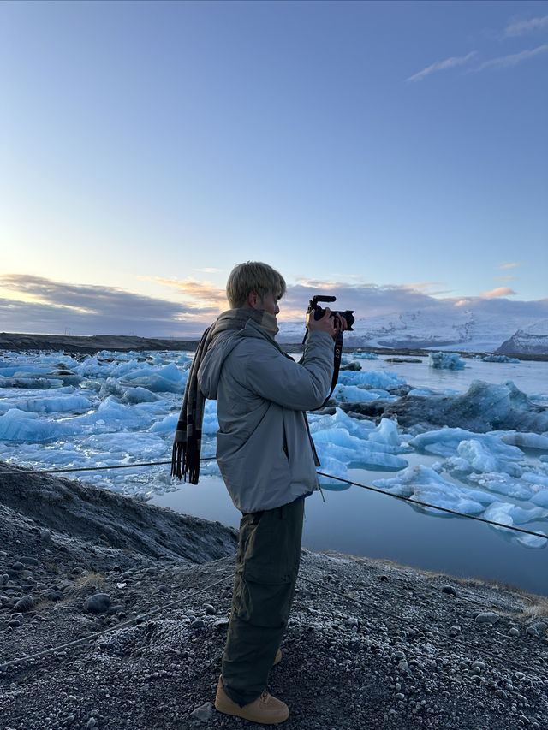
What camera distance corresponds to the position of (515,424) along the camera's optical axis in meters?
11.4

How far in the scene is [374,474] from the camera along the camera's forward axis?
25.0ft

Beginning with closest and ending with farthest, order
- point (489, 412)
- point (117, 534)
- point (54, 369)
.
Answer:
1. point (117, 534)
2. point (489, 412)
3. point (54, 369)

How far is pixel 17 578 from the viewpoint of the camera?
2.60 meters

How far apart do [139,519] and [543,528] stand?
4.59 metres

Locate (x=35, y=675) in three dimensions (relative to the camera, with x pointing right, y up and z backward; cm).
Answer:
(-89, -116, -173)

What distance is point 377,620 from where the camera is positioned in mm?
2213

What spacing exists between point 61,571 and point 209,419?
6858 millimetres

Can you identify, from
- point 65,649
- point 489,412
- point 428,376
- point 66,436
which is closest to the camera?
point 65,649

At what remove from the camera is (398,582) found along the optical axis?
304cm

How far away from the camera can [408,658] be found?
6.21 feet

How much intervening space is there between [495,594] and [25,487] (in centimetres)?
386

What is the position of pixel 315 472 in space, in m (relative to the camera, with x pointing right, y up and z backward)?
(0.13, -0.34, -1.46)

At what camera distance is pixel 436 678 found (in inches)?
70.8

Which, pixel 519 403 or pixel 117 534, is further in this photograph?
pixel 519 403

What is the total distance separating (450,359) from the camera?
3522 centimetres

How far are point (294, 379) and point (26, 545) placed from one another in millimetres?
2666

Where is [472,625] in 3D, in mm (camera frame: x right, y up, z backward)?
(1028, -1350, -2408)

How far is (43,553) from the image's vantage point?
9.91 feet

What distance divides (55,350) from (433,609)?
51328 mm

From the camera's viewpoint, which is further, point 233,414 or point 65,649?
point 65,649

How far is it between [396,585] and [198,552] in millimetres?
1820

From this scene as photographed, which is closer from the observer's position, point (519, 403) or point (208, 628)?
point (208, 628)
